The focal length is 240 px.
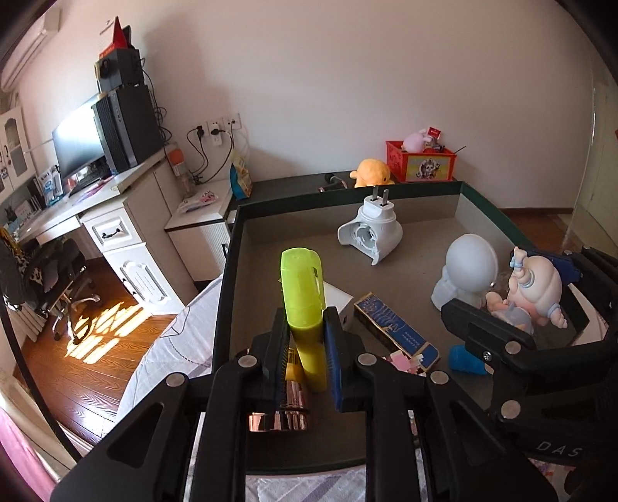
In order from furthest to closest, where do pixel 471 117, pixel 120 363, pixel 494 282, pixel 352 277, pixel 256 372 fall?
1. pixel 471 117
2. pixel 120 363
3. pixel 352 277
4. pixel 494 282
5. pixel 256 372

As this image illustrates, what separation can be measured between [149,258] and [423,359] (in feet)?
3.27

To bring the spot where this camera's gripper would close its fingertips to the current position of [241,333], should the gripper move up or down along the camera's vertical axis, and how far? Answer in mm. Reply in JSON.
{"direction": "down", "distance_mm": 21}

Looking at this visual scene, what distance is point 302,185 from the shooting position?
110.9 centimetres

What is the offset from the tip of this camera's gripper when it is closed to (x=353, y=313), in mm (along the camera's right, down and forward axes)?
(41, 13, 54)

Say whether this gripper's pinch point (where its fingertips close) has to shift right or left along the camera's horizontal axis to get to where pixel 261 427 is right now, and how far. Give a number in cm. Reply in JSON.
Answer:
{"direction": "left", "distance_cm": 2.1}

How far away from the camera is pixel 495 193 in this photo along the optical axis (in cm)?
131.7

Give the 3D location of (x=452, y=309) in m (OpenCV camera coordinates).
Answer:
(0.071, 0.026, 0.096)

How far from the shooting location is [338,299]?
157mm

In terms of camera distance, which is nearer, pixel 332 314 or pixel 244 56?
pixel 332 314

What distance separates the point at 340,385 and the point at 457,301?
71 mm

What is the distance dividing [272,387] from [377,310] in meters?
0.12

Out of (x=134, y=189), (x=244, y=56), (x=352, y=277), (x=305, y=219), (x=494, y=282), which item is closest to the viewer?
(x=494, y=282)

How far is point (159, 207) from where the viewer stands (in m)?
0.90

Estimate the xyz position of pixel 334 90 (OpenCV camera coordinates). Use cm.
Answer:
(14.9, -78.5, 94.4)

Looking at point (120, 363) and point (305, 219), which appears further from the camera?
point (120, 363)

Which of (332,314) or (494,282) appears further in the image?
(494,282)

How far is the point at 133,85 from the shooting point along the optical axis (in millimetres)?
659

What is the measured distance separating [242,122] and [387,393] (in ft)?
4.01

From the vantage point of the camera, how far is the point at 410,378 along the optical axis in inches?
2.82

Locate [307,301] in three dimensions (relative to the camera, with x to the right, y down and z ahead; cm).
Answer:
(0.2, 1.9, 9.8)

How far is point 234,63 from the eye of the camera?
0.81 m

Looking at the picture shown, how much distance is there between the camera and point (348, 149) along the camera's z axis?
1143 millimetres

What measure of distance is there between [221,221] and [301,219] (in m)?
0.75

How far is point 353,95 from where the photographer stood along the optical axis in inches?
37.73

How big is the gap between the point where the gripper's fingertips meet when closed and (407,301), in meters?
0.11

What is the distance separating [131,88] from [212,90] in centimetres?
40.6
